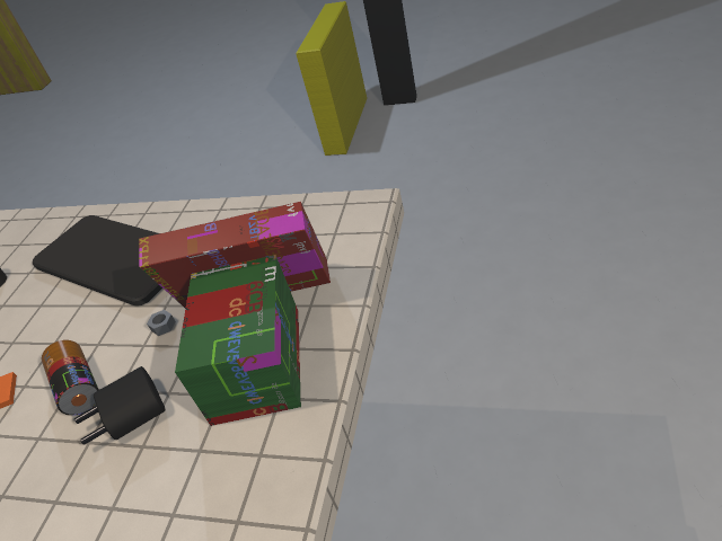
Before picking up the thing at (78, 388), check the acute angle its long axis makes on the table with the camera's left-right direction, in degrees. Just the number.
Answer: 56
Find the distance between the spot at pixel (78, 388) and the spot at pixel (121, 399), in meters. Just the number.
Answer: 0.035
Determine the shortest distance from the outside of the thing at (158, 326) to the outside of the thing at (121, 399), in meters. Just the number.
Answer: 0.040
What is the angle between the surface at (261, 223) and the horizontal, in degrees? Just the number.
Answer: 22
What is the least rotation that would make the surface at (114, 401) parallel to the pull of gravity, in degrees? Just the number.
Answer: 90
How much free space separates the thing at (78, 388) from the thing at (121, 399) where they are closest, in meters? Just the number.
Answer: 0.004
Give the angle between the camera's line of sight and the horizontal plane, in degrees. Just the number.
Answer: 41
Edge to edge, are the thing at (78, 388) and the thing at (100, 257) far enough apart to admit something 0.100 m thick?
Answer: no
